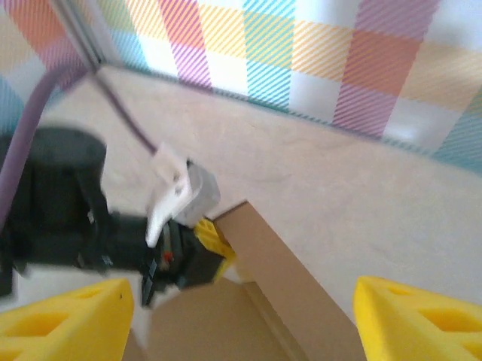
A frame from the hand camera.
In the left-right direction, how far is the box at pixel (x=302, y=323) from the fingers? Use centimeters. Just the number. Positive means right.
+4.5
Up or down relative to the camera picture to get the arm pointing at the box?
down
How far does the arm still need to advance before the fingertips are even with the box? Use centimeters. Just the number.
7.8
